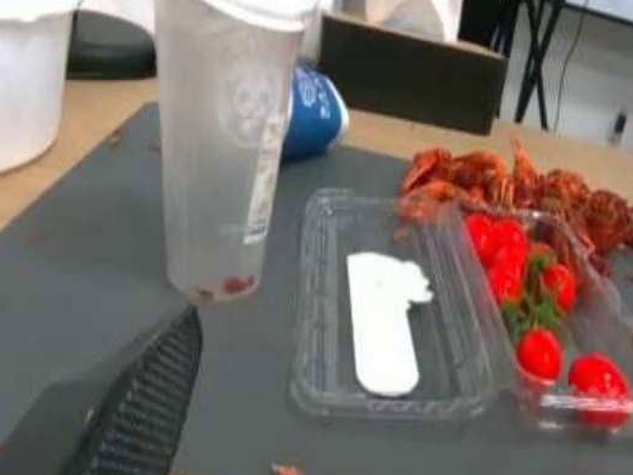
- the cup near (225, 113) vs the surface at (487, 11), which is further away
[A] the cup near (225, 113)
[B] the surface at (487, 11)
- B
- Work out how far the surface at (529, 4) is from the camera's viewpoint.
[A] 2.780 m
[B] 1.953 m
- B
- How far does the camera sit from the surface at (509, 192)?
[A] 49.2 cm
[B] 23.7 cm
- A
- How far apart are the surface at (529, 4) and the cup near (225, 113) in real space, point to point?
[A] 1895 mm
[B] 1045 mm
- A
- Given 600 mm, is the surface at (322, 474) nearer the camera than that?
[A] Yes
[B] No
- A
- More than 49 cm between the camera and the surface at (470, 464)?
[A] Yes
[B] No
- B
